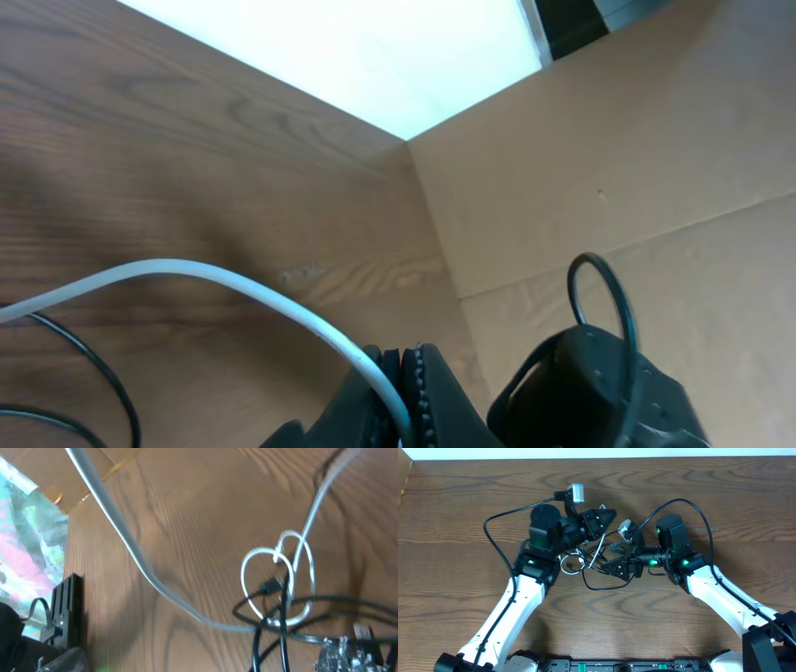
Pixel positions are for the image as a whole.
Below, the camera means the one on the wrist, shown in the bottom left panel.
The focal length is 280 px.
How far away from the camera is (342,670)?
7.9 cm

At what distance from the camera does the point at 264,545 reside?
34.2 cm

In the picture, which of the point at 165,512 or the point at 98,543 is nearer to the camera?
the point at 165,512

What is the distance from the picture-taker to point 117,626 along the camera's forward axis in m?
0.409

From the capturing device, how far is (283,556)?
313 millimetres

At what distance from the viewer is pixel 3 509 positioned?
0.807 metres

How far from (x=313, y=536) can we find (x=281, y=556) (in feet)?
0.135

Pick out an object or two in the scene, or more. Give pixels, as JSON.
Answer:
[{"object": "black cable", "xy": [286, 668]}, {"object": "white cable", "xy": [122, 533]}]

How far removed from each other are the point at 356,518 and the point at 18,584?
1074mm

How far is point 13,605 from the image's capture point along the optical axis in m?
1.028

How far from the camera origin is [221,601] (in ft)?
1.078

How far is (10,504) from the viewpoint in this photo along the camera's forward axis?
804 mm

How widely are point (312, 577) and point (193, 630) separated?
0.482ft

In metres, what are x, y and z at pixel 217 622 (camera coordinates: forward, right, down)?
(0.314, 0.021, 0.072)

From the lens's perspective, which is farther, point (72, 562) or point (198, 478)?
point (72, 562)

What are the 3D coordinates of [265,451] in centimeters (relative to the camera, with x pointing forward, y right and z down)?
(45.0, 10.8, -17.3)

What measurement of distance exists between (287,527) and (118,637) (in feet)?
0.909

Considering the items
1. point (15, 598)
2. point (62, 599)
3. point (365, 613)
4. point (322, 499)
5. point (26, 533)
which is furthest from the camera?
point (15, 598)
